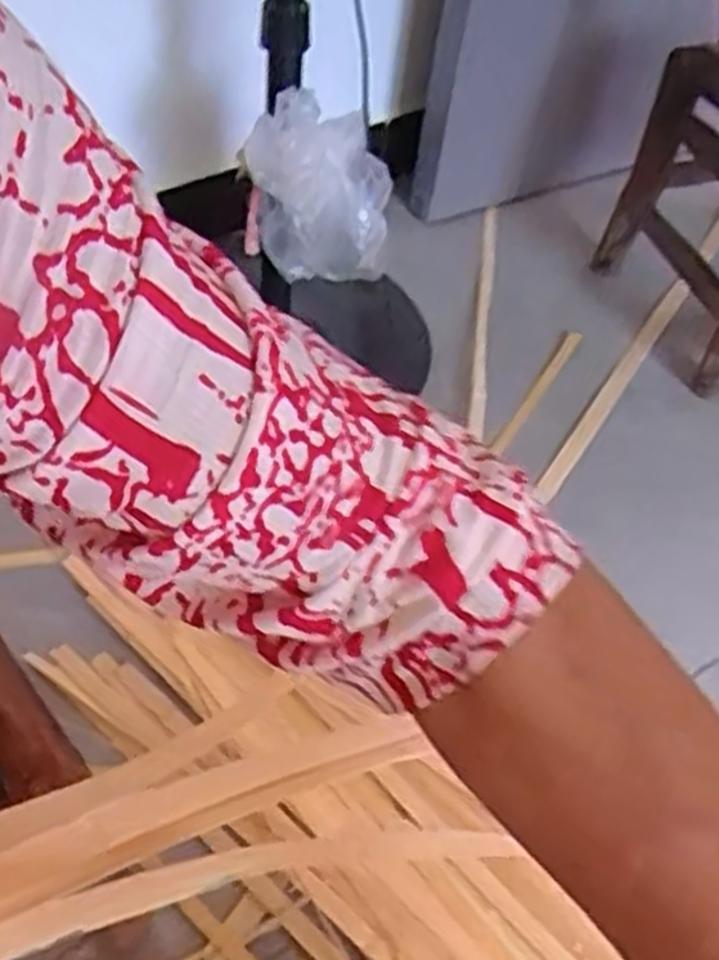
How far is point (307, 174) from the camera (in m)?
0.909
